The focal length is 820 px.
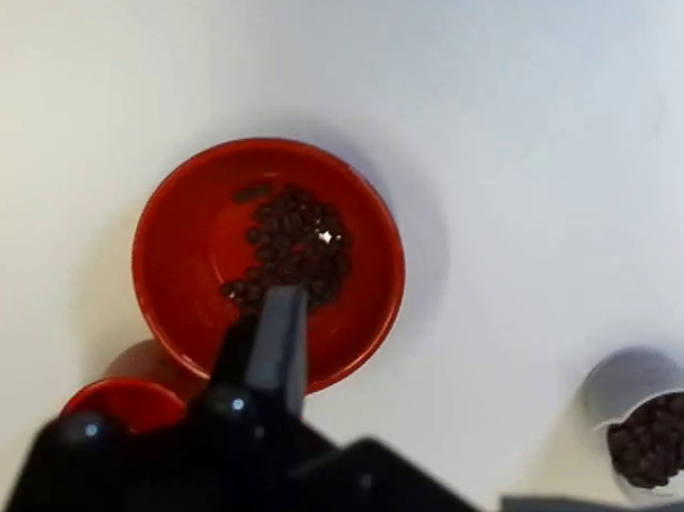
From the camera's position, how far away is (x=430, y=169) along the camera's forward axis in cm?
53.1

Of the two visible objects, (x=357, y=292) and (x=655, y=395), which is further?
(x=357, y=292)

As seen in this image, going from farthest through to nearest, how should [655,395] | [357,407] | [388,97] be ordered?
[357,407] → [388,97] → [655,395]

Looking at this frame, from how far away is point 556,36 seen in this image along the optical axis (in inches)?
19.78

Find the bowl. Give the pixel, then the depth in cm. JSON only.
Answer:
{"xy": [165, 211], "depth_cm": 50.3}

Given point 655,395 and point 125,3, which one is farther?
point 125,3

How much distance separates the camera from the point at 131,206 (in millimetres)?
553

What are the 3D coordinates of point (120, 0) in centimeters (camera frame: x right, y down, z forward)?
(-14.1, -16.3, 52.1)

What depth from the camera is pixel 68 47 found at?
0.531m

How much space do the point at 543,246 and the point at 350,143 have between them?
0.145 m

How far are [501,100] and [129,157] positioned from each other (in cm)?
24.6

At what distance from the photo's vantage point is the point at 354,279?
21.34 inches

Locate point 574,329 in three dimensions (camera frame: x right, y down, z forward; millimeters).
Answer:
(159, 50, 553)

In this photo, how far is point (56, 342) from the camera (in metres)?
0.583

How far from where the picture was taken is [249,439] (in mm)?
108

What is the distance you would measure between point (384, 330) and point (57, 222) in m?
0.237

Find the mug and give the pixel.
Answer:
[131,401]

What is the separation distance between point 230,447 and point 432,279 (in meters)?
0.449

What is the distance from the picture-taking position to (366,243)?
0.531 m
